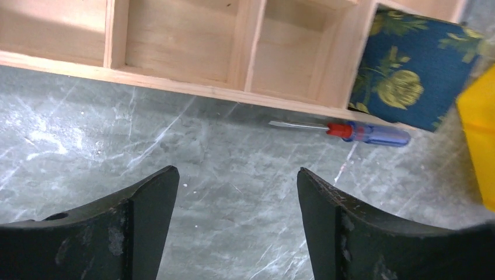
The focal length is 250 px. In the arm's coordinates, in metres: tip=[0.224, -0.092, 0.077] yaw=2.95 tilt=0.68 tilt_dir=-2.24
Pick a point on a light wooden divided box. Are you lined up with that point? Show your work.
Light wooden divided box: at (265, 52)
Spot straight below the gripper: (210, 139)
Gap right in the image ≈ 0.046 m
Gap up in the image ≈ 0.070 m
Image right, in the arm's axes = (cos(yaw), sin(yaw)) = (cos(2.95), sin(2.95)) = (-0.982, 0.190)
Image up, in the arm's axes = (-sin(yaw), cos(yaw)) = (-0.190, -0.982)
Move = gap right * image right + gap up * image up = 0.046 * (-0.982, 0.190) + 0.070 * (-0.190, -0.982) = (-0.058, -0.060) m
Goal = tip + move = (0.224, -0.092) + (-0.058, -0.060) = (0.166, -0.152) m
Length of the move = sqrt((-0.058)^2 + (-0.060)^2) = 0.083 m
Lined up (within 0.02 m)? 0.083 >= 0.02, so no
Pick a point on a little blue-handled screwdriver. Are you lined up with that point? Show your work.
Little blue-handled screwdriver: at (382, 135)
Spot straight below the gripper: (210, 139)
Gap right in the image ≈ 0.169 m
Gap up in the image ≈ -0.005 m
Image right, in the arm's axes = (cos(yaw), sin(yaw)) = (cos(2.95), sin(2.95)) = (-0.982, 0.190)
Image up, in the arm's axes = (-sin(yaw), cos(yaw)) = (-0.190, -0.982)
Move = gap right * image right + gap up * image up = 0.169 * (-0.982, 0.190) + (-0.005) * (-0.190, -0.982) = (-0.165, 0.037) m
Goal = tip + move = (0.224, -0.092) + (-0.165, 0.037) = (0.059, -0.055) m
Length of the move = sqrt((-0.165)^2 + 0.037^2) = 0.169 m
Lined up (within 0.02 m)? 0.169 >= 0.02, so no
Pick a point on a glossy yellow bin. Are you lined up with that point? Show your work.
Glossy yellow bin: at (477, 99)
Spot straight below the gripper: (210, 139)
Gap right in the image ≈ 0.283 m
Gap up in the image ≈ 0.029 m
Image right, in the arm's axes = (cos(yaw), sin(yaw)) = (cos(2.95), sin(2.95)) = (-0.982, 0.190)
Image up, in the arm's axes = (-sin(yaw), cos(yaw)) = (-0.190, -0.982)
Move = gap right * image right + gap up * image up = 0.283 * (-0.982, 0.190) + 0.029 * (-0.190, -0.982) = (-0.283, 0.025) m
Goal = tip + move = (0.224, -0.092) + (-0.283, 0.025) = (-0.059, -0.067) m
Length of the move = sqrt((-0.283)^2 + 0.025^2) = 0.284 m
Lined up (within 0.02 m)? 0.284 >= 0.02, so no
